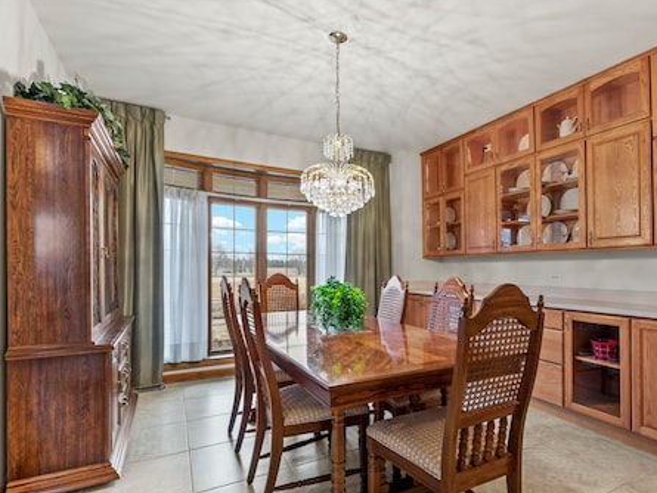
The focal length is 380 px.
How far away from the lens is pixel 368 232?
4.86 m

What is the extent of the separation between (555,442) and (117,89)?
14.5 ft

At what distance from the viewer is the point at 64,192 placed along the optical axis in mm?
2247

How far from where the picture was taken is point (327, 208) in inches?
119

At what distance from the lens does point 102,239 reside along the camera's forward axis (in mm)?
2714

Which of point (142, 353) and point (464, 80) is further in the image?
point (142, 353)

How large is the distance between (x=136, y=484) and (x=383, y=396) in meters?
1.54

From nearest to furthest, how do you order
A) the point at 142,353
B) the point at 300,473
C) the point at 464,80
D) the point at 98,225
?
the point at 300,473, the point at 98,225, the point at 464,80, the point at 142,353

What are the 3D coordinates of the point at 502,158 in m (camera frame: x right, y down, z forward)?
(1.76, -0.87, 3.70)

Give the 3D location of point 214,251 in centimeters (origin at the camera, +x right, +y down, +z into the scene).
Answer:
(-120, 8, 442)

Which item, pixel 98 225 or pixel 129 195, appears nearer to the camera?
pixel 98 225

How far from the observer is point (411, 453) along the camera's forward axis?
1.41 metres

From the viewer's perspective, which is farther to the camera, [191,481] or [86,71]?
[86,71]

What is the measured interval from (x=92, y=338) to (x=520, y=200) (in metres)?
3.61

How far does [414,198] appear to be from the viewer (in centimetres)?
502

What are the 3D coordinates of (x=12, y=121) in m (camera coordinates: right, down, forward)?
(-1.55, -0.61, 2.20)

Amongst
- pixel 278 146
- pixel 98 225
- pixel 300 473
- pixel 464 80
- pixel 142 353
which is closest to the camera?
pixel 300 473

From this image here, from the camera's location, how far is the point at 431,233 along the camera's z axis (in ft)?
15.5

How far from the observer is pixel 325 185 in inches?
113

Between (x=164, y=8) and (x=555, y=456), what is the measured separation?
3.59 m

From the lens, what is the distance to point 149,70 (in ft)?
10.7

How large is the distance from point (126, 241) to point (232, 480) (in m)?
2.47

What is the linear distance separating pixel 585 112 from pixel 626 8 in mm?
900
